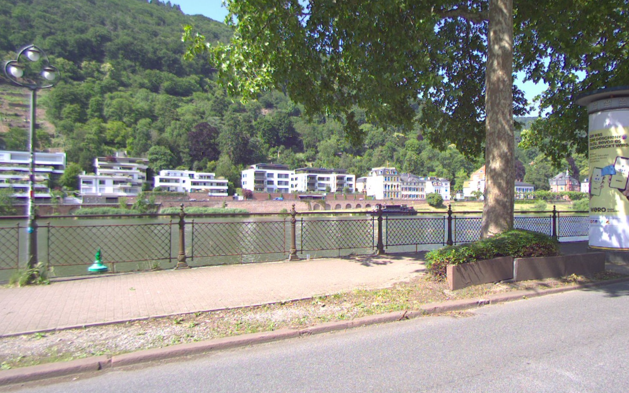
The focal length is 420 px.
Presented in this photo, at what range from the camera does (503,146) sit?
335 inches

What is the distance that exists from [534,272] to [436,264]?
7.35ft

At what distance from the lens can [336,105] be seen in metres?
10.4

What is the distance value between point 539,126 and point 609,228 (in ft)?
42.4

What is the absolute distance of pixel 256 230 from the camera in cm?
988

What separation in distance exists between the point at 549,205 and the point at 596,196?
4.34m

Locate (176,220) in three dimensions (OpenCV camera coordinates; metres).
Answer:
(-2.82, 0.49, 9.04)

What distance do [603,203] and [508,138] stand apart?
396cm

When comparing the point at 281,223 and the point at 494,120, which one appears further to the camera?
the point at 281,223

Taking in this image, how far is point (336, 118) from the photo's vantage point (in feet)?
33.3

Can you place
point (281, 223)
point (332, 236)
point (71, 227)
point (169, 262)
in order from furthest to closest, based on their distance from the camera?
point (332, 236)
point (281, 223)
point (169, 262)
point (71, 227)

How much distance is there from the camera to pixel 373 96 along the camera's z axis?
8465 millimetres

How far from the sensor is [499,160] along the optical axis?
8.53 meters

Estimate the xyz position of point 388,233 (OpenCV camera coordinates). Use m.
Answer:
(2.03, 0.99, 11.43)

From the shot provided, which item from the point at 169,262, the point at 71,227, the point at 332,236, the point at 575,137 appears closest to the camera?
the point at 71,227

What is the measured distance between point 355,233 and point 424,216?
241 cm

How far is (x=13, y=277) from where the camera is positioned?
24.9ft

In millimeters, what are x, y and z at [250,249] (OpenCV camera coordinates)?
(-1429, 1169, 9817)

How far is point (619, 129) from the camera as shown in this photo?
10028mm

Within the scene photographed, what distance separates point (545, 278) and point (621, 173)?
4624 millimetres

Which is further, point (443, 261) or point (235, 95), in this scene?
point (235, 95)

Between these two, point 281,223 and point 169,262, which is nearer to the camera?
point 169,262

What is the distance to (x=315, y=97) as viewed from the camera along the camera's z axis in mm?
9145
